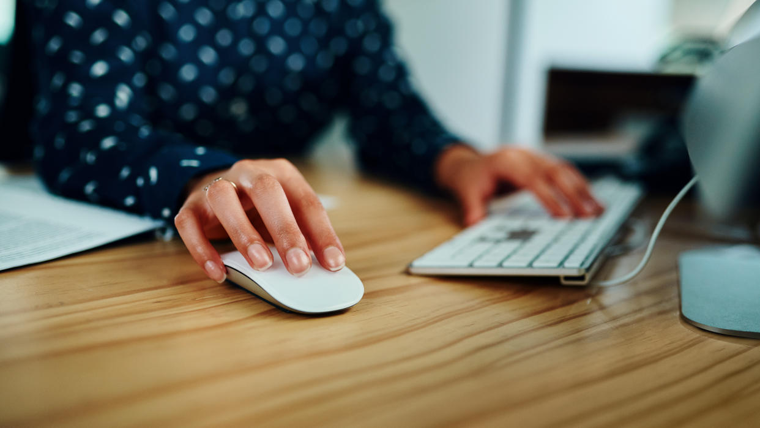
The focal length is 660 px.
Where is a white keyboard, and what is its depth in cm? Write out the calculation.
Location: (534, 239)
Edge pixels: (409, 269), (632, 210)
Size in the image = √((632 - 409)² + (269 - 210)²) = 231 px
Actual size ≈ 20.3 cm
Depth = focal length × actual size / size in the image = 660 × 20.3 / 231 = 58.0 cm
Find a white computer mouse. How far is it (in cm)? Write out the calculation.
Location: (297, 287)
Edge pixels: (228, 272), (363, 295)
Size in the image = √((363 - 228)² + (295 - 272)²) = 137 px
Actual size ≈ 9.4 cm
Depth = focal length × actual size / size in the image = 660 × 9.4 / 137 = 45.3 cm
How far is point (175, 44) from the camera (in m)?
0.850
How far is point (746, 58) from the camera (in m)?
0.419
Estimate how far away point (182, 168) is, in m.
0.568
